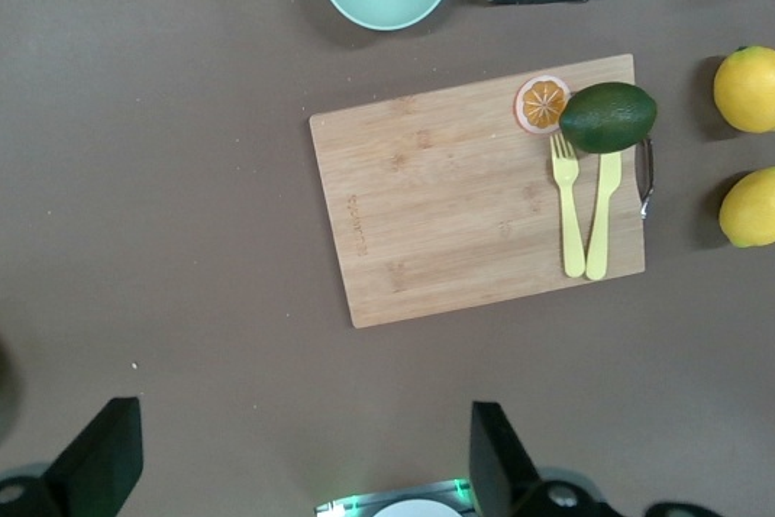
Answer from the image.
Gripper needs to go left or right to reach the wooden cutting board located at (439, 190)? That's right.
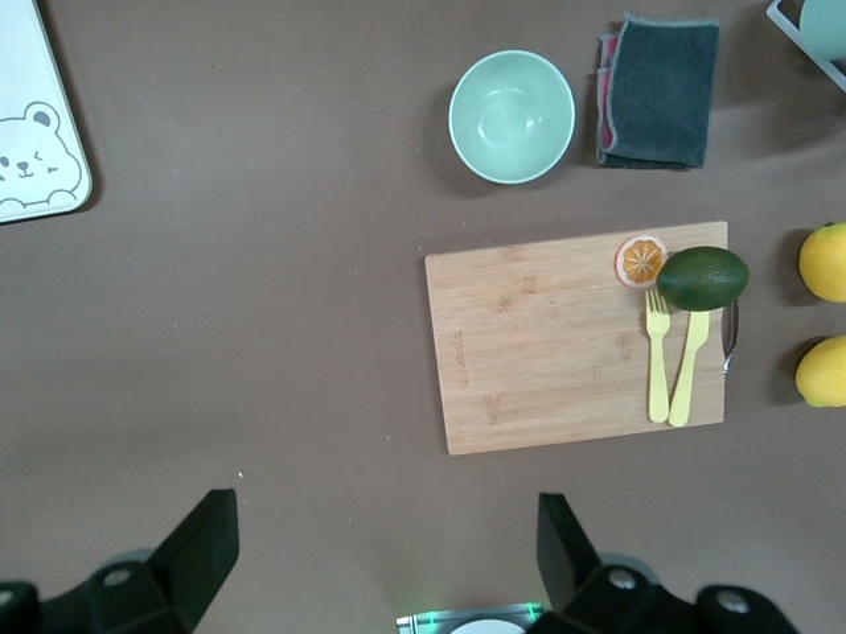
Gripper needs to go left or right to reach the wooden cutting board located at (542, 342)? That's right.
